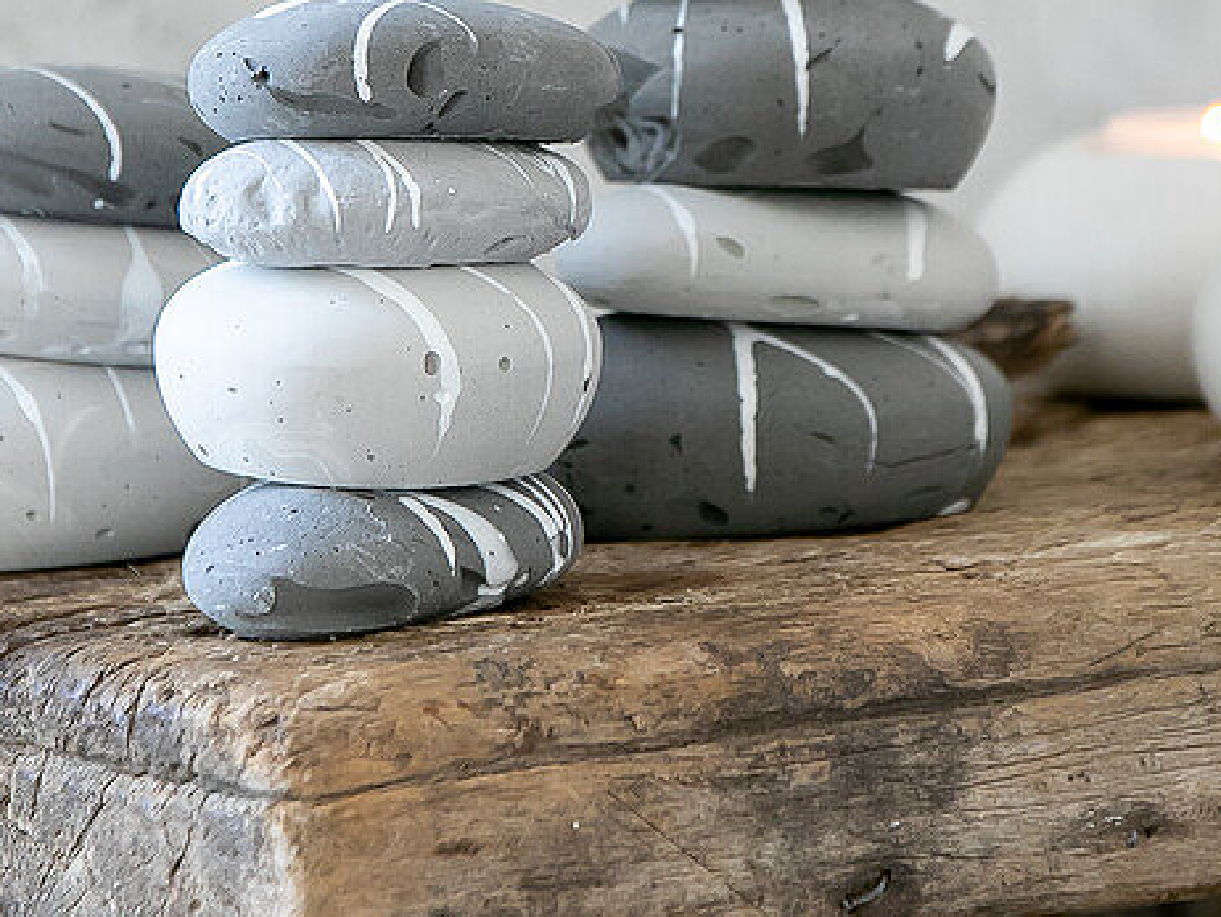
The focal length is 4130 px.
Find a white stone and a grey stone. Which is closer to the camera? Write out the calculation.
White stone: at (381, 371), depth: about 69.6 cm
Grey stone: at (783, 432), depth: about 79.2 cm
Depths: 69.6 < 79.2
Answer: white stone
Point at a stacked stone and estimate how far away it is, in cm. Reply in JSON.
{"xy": [783, 202], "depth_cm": 81.2}
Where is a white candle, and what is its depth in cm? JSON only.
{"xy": [1164, 225], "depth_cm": 95.1}
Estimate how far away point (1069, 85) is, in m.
1.18
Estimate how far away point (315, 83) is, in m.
0.70
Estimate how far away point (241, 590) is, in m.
0.69
